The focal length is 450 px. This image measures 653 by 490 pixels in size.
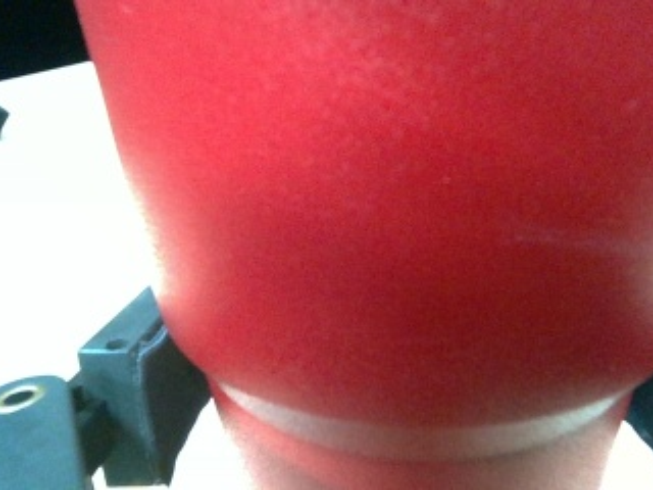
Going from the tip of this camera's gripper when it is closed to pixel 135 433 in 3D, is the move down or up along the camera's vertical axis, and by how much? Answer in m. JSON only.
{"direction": "down", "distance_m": 0.023}

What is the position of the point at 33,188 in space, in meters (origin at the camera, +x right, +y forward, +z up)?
(-0.172, 0.274, 0.033)

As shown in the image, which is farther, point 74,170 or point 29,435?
point 74,170

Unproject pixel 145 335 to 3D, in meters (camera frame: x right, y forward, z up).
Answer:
(-0.028, 0.072, -0.014)

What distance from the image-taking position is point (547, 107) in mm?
33

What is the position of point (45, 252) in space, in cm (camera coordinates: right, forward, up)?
(-13.6, 22.5, -0.3)

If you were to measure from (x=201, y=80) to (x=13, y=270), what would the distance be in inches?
8.80

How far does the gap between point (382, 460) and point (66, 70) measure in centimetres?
54.1

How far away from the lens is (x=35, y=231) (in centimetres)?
23.9

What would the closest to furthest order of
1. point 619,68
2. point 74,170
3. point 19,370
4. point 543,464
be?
1. point 619,68
2. point 543,464
3. point 19,370
4. point 74,170

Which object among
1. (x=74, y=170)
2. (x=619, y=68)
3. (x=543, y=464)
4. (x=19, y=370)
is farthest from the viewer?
(x=74, y=170)

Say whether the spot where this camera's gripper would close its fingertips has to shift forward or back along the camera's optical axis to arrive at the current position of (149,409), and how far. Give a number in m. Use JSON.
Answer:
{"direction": "back", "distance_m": 0.042}

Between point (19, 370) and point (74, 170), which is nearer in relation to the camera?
point (19, 370)

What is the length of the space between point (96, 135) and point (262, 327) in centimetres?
33.7

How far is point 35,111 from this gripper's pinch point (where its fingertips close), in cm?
38.6

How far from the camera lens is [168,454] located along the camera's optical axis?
0.244 feet

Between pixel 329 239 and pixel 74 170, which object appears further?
pixel 74 170

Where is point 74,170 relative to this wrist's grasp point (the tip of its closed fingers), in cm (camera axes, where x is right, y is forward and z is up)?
(-17.5, 17.9, 5.3)

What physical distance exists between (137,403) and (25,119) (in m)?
0.38

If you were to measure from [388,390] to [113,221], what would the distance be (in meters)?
0.23

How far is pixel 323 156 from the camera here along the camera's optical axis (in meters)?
0.04

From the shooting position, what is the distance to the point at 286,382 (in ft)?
0.17

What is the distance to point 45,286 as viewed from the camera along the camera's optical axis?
20.4cm

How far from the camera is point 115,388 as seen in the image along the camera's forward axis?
0.225ft

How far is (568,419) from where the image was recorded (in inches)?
2.04

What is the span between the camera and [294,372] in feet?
0.16
